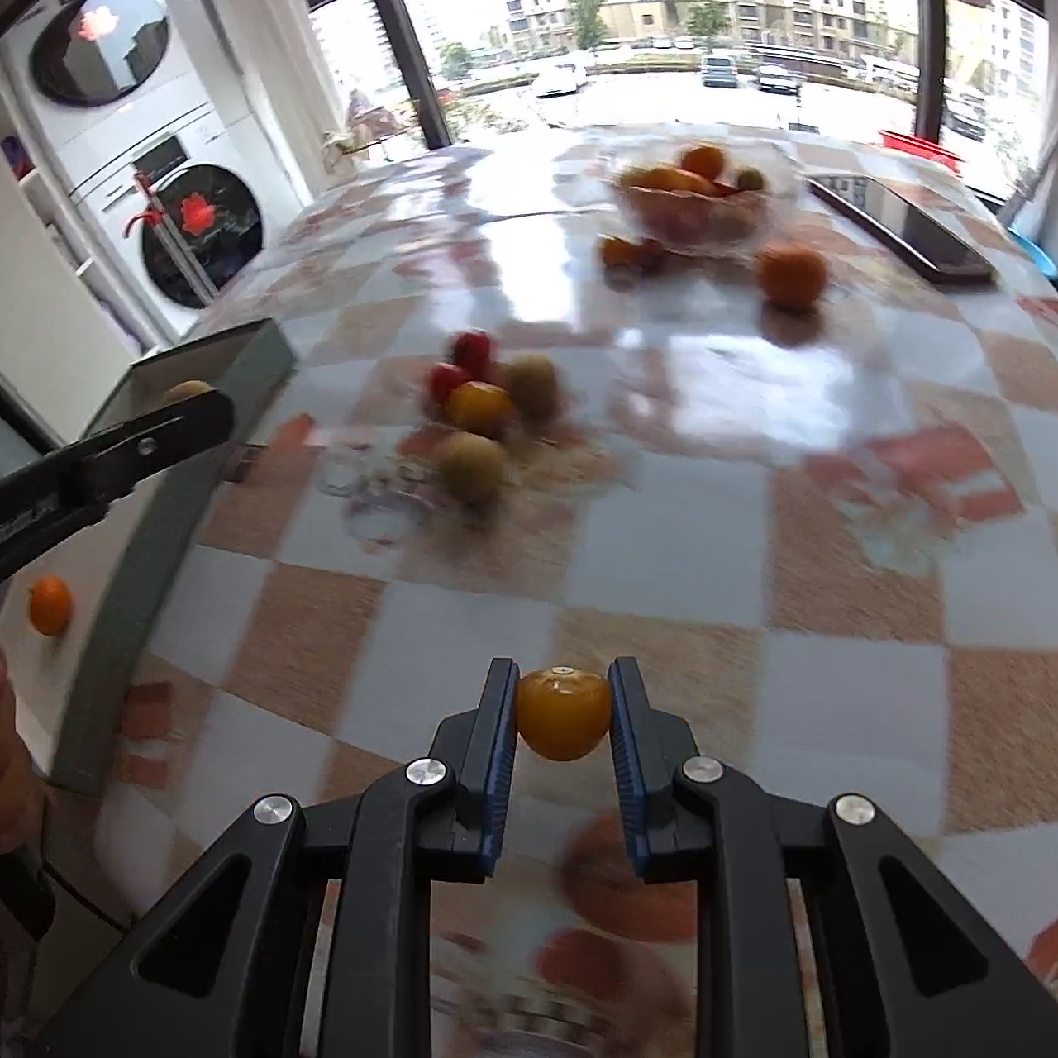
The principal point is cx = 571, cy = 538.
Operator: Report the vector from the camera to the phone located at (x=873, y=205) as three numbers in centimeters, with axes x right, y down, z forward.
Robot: 23.2, -25.5, 26.0
